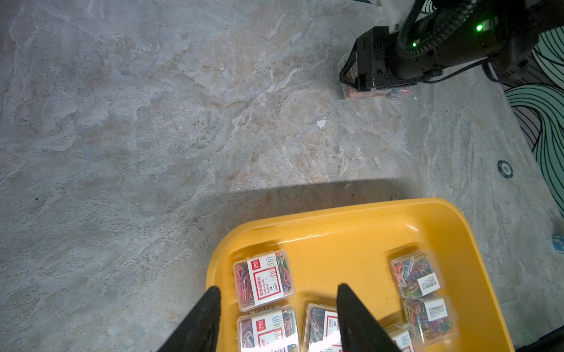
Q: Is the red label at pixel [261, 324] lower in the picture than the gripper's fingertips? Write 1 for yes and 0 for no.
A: 1
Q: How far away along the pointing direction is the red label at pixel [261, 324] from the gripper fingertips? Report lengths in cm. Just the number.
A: 6.5
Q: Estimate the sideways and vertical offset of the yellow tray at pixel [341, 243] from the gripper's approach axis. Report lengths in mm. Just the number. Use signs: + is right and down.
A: [94, 124]
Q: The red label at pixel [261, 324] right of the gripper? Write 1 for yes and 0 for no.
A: 0
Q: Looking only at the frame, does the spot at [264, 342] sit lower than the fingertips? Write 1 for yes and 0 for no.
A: 1
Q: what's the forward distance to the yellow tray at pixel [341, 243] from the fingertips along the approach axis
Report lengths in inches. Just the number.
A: 6.3
